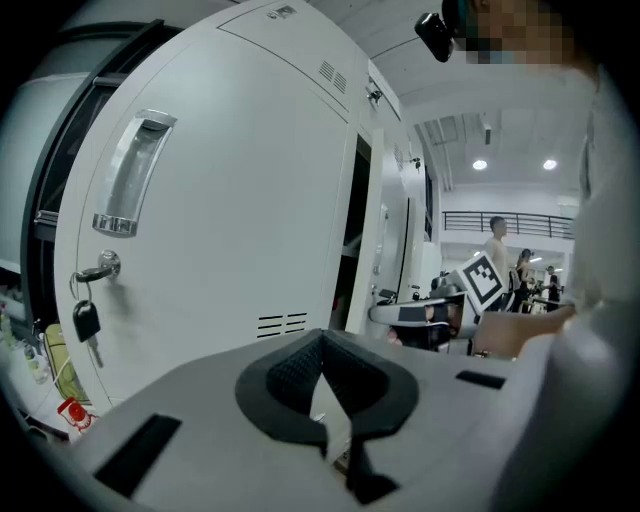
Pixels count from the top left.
**Say how far point (304, 317) is from point (257, 217). In centimeters, please. Leave out the unit.**
13.6

**Measure the straight-line distance from point (203, 268) to point (260, 338). In centimeters, please. Leave out the unit.**
9.7

**What depth would a depth sensor at the camera report for point (203, 268)? In centimeters, please. Leave out the unit.**
11.1

**how far away is point (247, 200) from the camera in this shot
In centimeters, please. Leave out the unit.**
13.1

**What's the depth to point (260, 338)? In centimeters, please. Leave out the unit.**
15.1

**Could you estimate how far point (304, 317) is from the camera? In centimeters, please. Leave out the unit.**
19.1

**How far away does point (294, 159) sit from the point where this was shot? In centimeters, please. Leave out the unit.**
15.9

**Estimate how far from the lens point (257, 217) is. In centimeters, please. Leave out the unit.**
14.0

